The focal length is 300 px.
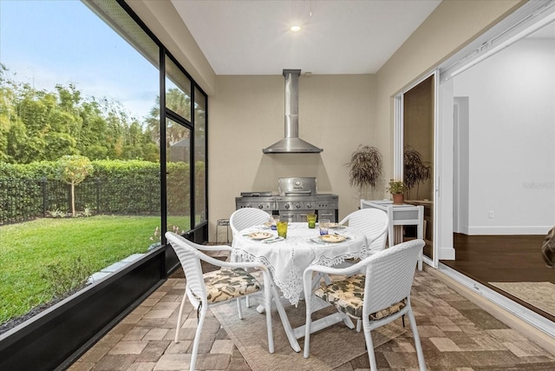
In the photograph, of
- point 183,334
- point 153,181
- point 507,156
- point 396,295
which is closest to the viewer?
point 396,295

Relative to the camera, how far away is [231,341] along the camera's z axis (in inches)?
78.5

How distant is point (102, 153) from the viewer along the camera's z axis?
7.16 ft

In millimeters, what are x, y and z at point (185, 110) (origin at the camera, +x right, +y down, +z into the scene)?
(-1284, -1037, 4105)

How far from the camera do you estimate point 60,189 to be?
69.6 inches

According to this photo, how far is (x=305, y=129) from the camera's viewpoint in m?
5.12

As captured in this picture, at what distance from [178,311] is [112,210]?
0.99 m

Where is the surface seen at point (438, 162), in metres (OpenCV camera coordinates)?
(1.81, -0.25, 3.32)

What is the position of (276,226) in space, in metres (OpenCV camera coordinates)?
(-0.01, 0.33, 2.41)

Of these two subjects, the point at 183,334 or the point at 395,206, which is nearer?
the point at 183,334

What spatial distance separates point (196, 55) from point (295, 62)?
1500 millimetres

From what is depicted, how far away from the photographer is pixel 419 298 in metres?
2.68

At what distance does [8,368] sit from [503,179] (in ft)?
19.7

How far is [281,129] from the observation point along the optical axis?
512 centimetres

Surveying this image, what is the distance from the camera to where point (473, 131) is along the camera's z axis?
16.0 feet

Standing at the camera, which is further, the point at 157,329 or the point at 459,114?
the point at 459,114

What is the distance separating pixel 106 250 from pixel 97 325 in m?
0.52

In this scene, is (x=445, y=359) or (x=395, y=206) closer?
(x=445, y=359)

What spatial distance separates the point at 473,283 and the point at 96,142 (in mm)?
3445

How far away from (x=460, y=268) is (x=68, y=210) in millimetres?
3693

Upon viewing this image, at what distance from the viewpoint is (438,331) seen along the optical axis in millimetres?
2100

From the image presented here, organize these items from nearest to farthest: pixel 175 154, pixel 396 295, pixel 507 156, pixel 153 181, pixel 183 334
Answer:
1. pixel 396 295
2. pixel 183 334
3. pixel 153 181
4. pixel 175 154
5. pixel 507 156

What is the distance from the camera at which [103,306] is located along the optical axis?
215 centimetres
